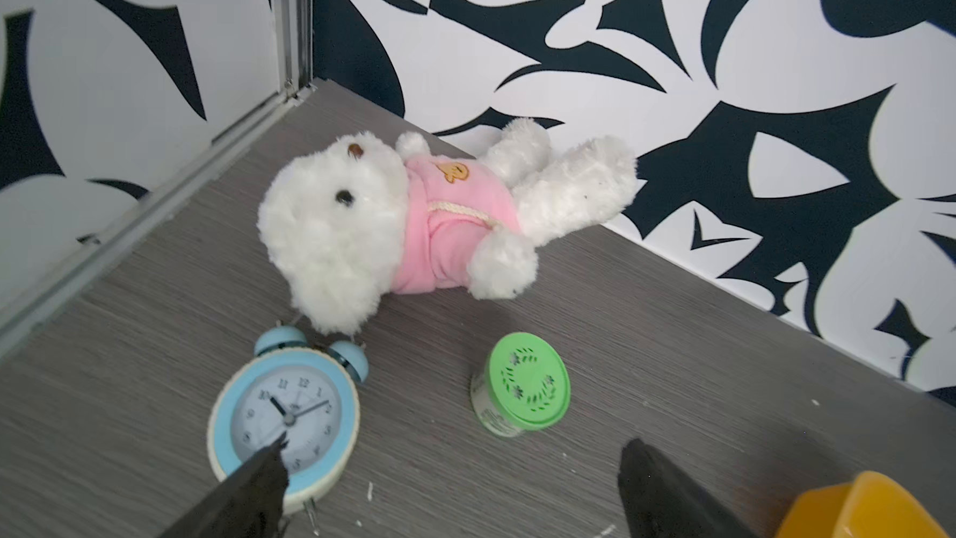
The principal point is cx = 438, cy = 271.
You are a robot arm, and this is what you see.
(1) where's the blue clock relative to the fingertips? xyz in cm, axes x right, y up, z backward
Solution: (-9.1, -3.0, -10.7)
(2) Describe the green jar's position with the gripper's fingertips as the reference point: three values x, y, z in cm, camera axes x right, y up, z backward.
Solution: (5.8, -4.1, -17.5)
(3) How is the teddy positioned relative to the gripper's fingertips? Answer with x, y, z in cm, where the camera axes are x right, y up, z backward.
Solution: (-5.3, 7.9, -15.6)
